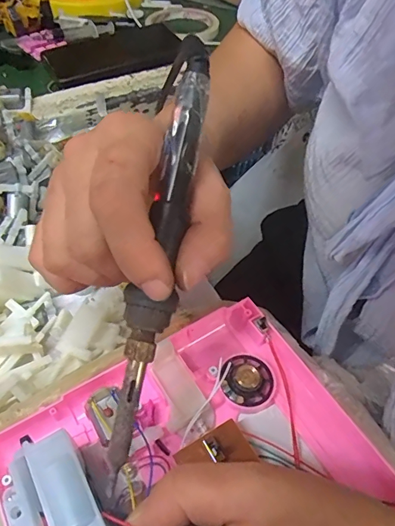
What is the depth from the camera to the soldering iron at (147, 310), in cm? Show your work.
Edges: (180, 47), (112, 490)
Physical size across the view ~ 19.4 cm
Apparent size = sqrt((180 - 112)**2 + (490 - 47)**2) = 448 px
Focal length ~ 420 px
Depth = focal length * physical size / apparent size = 420 * 19.4 / 448 = 18.2 cm
